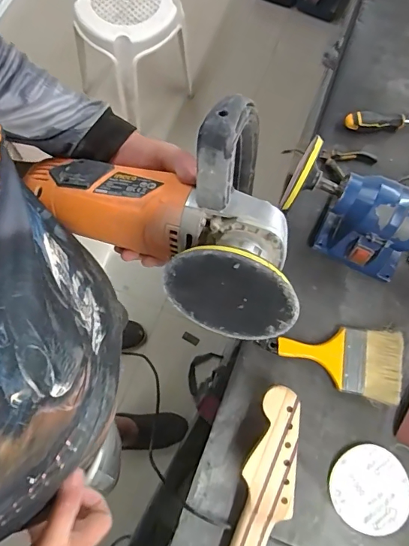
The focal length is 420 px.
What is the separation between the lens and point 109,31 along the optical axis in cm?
121.4

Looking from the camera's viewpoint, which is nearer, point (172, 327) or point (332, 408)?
point (332, 408)

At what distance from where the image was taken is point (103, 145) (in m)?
0.454

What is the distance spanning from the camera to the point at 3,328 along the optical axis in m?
0.259

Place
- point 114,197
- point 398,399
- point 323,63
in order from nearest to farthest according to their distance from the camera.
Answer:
point 114,197 → point 398,399 → point 323,63

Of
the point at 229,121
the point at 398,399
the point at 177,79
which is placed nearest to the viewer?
the point at 229,121

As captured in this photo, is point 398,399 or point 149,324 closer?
point 398,399

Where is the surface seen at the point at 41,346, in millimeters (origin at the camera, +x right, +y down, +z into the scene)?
(-111, 50, 282)

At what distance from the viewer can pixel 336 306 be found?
715 mm

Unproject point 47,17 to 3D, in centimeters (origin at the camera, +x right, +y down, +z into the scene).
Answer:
(-71.0, -115.5, 180.4)

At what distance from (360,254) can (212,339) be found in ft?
2.673

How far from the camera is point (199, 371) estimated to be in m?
1.407

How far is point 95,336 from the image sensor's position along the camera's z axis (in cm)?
35.6

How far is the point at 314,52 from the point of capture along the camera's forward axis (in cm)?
181.7

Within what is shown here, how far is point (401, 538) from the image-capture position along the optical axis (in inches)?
25.14

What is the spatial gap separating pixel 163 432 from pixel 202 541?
752mm

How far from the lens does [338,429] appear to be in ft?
2.206

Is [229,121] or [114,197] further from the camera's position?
[114,197]

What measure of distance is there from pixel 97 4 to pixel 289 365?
121.7 centimetres

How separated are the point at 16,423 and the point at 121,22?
1303 mm

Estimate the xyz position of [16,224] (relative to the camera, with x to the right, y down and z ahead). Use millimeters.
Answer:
(-127, -33, 274)

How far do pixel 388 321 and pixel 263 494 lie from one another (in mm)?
336

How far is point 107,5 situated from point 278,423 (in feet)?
4.203
